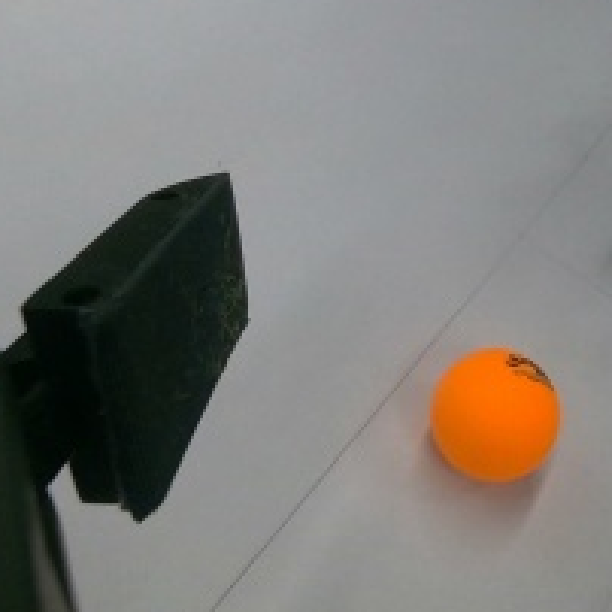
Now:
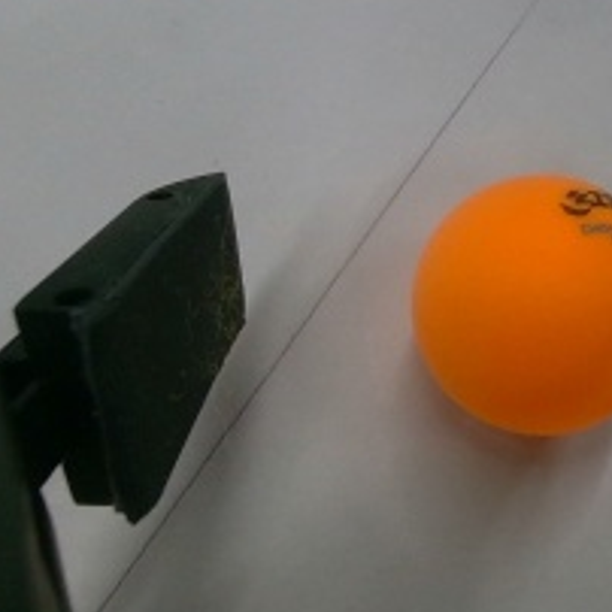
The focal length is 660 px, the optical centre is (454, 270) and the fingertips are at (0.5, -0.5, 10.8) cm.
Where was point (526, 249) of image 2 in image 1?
[489, 379]
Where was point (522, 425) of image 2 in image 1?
[484, 472]
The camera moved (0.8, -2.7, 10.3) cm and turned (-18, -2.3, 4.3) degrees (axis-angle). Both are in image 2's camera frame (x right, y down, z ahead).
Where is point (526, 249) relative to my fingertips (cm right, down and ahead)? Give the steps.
Match in image 1: (489, 379)
Lens distortion: small
With the camera's turn undone = (489, 379) rotated by (18, 2.3, -4.3) degrees = (516, 166)
Disparity in y = 166 − 249 = -83 px
Pixels from centre = 166 − 270 = -104 px
Depth = (focal length × move down − pixels from centre × move ahead) ÷ disparity = (660 × (-2.7) − (-104) × 10.3) ÷ (-83) = (-1782 − (-1071.2)) ÷ (-83) = -710.8 ÷ (-83) = 8.6 cm
Right of the camera = (x − centre x) × depth ÷ focal length = (526 − 454) × 8.6 ÷ 660 = 0.9 cm
Down from the camera = (y − centre y) × depth ÷ focal length = (249 − 270) × 8.6 ÷ 660 = -0.3 cm
From the fingertips = (right, down, depth) − fingertips = (0.9, -0.3, 8.6) − (0.5, -0.5, 10.8) = (0.4, 0.2, -2.2) cm
Would closing now pinch that exact spot? yes
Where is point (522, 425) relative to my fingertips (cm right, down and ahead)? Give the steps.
Match in image 1: (484, 472)
Lens distortion: small
With the camera's turn undone = (484, 472) rotated by (18, 2.3, -4.3) degrees = (516, 255)
Disparity in y = 255 − 425 = -170 px
Pixels from centre = 255 − 270 = -15 px
Depth = (focal length × move down − pixels from centre × move ahead) ÷ disparity = (660 × (-2.7) − (-15) × 10.3) ÷ (-170) = (-1782 − (-154.5)) ÷ (-170) = -1627.5 ÷ (-170) = 9.6 cm
Right of the camera = (x − centre x) × depth ÷ focal length = (522 − 454) × 9.6 ÷ 660 = 1.0 cm
Down from the camera = (y − centre y) × depth ÷ focal length = (425 − 270) × 9.6 ÷ 660 = 2.3 cm
From the fingertips = (right, down, depth) − fingertips = (1.0, 2.3, 9.6) − (0.5, -0.5, 10.8) = (0.5, 2.8, -1.2) cm
Would closing now pinch that exact spot? no
